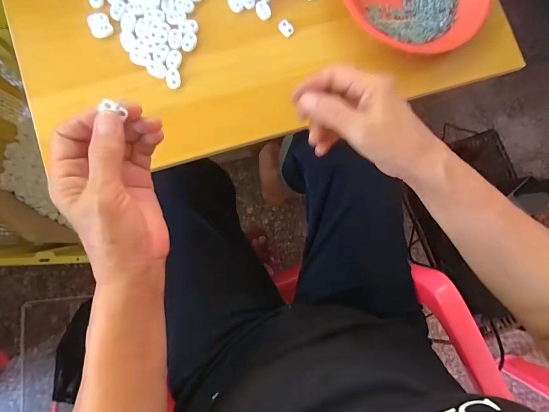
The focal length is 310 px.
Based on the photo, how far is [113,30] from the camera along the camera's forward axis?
353mm

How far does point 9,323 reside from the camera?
2.679 ft

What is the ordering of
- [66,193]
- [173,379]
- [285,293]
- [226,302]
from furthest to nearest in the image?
1. [285,293]
2. [226,302]
3. [173,379]
4. [66,193]

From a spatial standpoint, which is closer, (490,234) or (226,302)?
(490,234)

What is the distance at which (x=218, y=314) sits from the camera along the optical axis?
18.69 inches

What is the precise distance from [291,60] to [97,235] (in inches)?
12.12

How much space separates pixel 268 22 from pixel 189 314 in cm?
40.8

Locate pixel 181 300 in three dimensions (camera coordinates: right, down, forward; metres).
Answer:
(-0.136, 0.139, 0.453)

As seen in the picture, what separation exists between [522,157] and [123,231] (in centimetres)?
121.1

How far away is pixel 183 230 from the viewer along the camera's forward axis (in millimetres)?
476

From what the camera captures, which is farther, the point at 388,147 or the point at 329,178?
the point at 329,178

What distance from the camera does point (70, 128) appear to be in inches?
9.01

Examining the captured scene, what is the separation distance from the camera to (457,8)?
1.308ft

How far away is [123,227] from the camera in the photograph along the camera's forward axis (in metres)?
0.220

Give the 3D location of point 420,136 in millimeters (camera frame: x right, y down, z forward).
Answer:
(125, -59, 263)

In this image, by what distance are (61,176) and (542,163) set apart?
49.98 inches

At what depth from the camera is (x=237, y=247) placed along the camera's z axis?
0.527 metres

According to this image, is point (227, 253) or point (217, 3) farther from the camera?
point (227, 253)

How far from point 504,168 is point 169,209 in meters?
0.627

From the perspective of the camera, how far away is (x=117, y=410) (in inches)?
9.57

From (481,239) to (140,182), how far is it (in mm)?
318

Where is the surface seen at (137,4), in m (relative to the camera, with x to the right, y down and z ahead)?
(-0.159, -0.232, 0.356)

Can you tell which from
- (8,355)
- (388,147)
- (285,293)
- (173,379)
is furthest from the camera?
(8,355)
